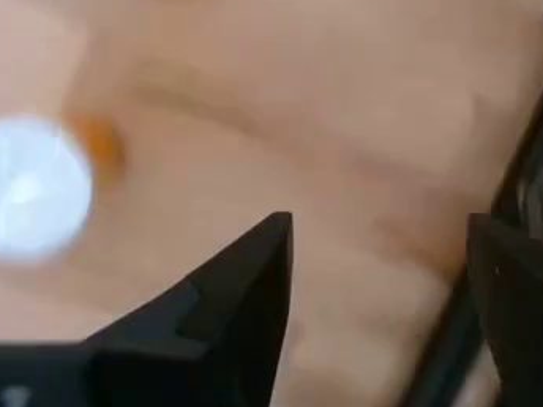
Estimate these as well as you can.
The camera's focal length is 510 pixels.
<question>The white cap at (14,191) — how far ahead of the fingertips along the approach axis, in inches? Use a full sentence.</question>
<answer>The approach-axis offset between the TCP and the white cap at (14,191) is 1.9 inches.</answer>
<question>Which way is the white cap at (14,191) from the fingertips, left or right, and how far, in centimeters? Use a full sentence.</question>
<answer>The left/right gap between the gripper fingers and the white cap at (14,191) measures 11.4 centimeters to the left.</answer>
